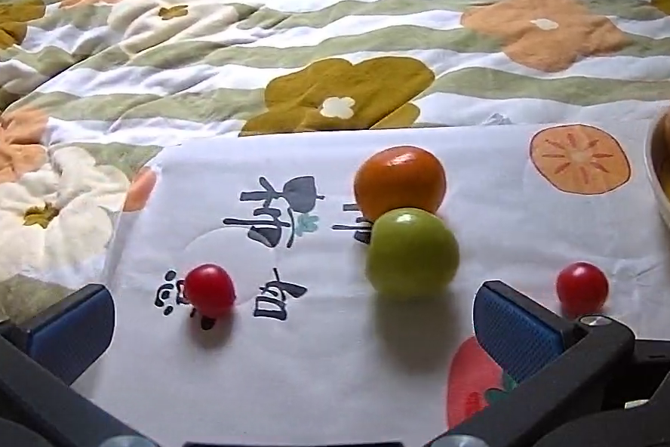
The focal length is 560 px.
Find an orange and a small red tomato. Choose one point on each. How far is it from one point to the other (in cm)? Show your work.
Orange: pixel (399, 182), depth ≈ 35.8 cm
Small red tomato: pixel (210, 291), depth ≈ 34.1 cm
Difference across the image ≈ 13.7 cm
Depth difference = 35.8 − 34.1 = 1.7 cm
Distance = √(difference across the image² + depth difference²) = √(13.7² + 1.7²) = 13.8 cm
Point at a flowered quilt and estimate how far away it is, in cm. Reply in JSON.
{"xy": [379, 31], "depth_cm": 94.6}
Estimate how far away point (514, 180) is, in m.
0.400
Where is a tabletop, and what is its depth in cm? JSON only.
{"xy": [499, 227], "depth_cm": 36.9}
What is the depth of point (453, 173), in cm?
41.6
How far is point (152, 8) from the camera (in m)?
1.132
